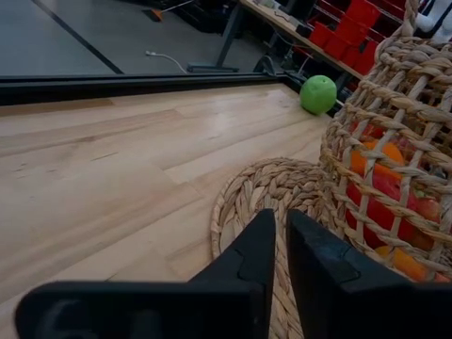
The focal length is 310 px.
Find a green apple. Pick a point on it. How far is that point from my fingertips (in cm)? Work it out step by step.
Where the fingertips would meet: pixel (284, 225), depth ≈ 11.0 cm
Green apple: pixel (318, 94), depth ≈ 66.1 cm
Ahead = object depth − fingertip depth = 66.1 − 11.0 = 55.1 cm
Right of the fingertips ≈ 12.5 cm
Down from the fingertips ≈ -18.7 cm
Distance = √(ahead² + right² + down²) = √(55.1² + 12.5² + (-18.7)²) = 59.5 cm
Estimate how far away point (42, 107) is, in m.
0.302
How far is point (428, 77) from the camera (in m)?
0.202
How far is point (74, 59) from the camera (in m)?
2.270
